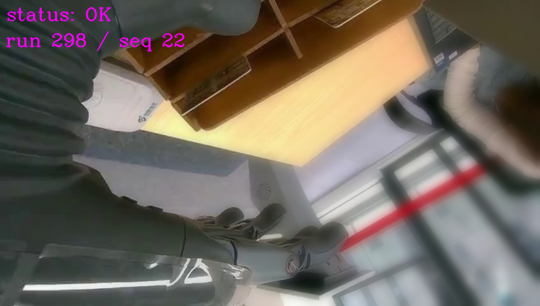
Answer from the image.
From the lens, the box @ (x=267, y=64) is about 22 centimeters away.
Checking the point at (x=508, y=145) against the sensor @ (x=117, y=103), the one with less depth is the sensor @ (x=117, y=103).
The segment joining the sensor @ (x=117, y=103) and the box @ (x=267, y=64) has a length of 18 centimeters.
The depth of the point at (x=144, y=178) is 172 centimeters.
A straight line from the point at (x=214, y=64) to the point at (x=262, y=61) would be 4 centimeters long.
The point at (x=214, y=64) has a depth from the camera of 21 centimeters.
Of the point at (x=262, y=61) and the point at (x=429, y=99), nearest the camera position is the point at (x=262, y=61).
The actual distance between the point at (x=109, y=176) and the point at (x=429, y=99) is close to 165 centimeters.
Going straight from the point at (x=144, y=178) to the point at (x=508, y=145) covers 174 centimeters.
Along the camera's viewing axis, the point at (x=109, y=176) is 159 centimeters out.
